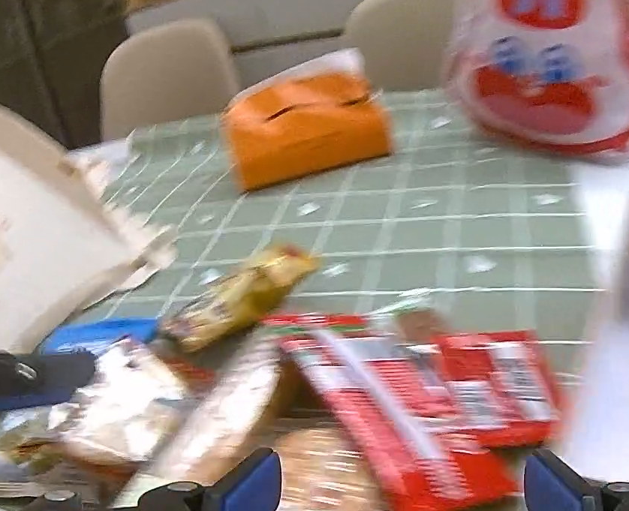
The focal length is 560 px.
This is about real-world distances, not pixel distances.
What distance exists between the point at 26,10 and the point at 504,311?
185.8 cm

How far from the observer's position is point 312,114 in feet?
1.71

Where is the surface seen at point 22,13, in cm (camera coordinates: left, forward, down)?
(98.5, 154.9, -81.8)

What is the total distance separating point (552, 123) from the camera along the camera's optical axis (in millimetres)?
459

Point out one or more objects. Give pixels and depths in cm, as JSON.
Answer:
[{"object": "round wrapped biscuit", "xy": [318, 503], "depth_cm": 19.8}]

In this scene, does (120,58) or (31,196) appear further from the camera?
(120,58)

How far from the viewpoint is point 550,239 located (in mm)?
368

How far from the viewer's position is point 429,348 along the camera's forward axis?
0.28 m

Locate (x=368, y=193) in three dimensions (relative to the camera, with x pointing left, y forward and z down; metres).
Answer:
(-0.046, 0.483, -0.054)

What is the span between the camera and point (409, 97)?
650 mm

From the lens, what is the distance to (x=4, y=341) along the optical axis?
0.37m

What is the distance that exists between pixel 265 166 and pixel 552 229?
0.884ft

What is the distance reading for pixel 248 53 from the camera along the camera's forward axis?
4.637 feet

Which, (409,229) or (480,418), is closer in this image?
(480,418)

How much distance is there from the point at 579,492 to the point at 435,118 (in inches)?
22.14

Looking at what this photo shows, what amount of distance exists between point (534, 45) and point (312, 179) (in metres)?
0.24

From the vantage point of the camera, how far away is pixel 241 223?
0.49 m

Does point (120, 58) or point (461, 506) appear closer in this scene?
point (461, 506)
